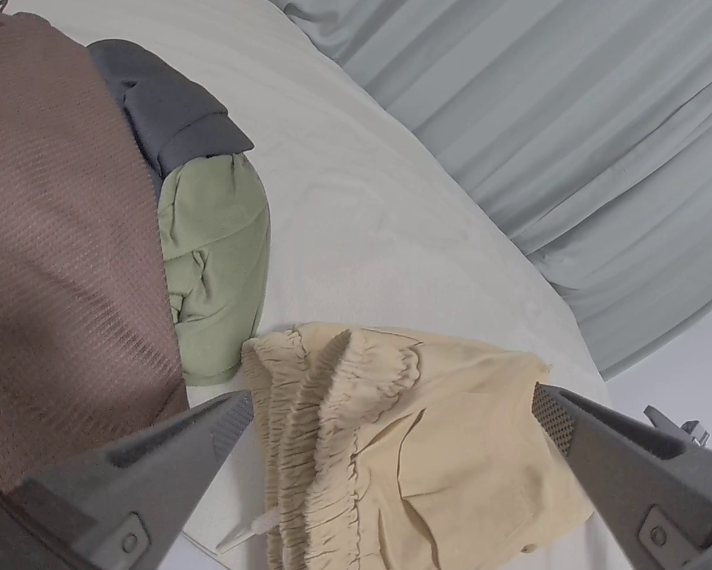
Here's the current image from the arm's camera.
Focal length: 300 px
Q1. How far is the spot at pixel (x=629, y=368) from where the picture was taken? (in meters) Number only.
A1. 1.505

Q2. the depth at the spot at pixel (x=618, y=176)? (in meters) Number only.
A2. 0.875

Q3. Depth estimate for the spot at pixel (x=595, y=317), please. (in meters) Number only.
A3. 1.395

Q4. What depth would a depth sensor at the camera report for the spot at pixel (x=619, y=218)? (in meters) Number only.
A4. 0.991

Q5. Say the depth of the spot at pixel (x=252, y=356). (in meters) Number only.
A5. 0.160

Q6. Where along the depth axis is the spot at pixel (x=194, y=187), counting from the camera? (in meters) Number only.
A6. 0.146

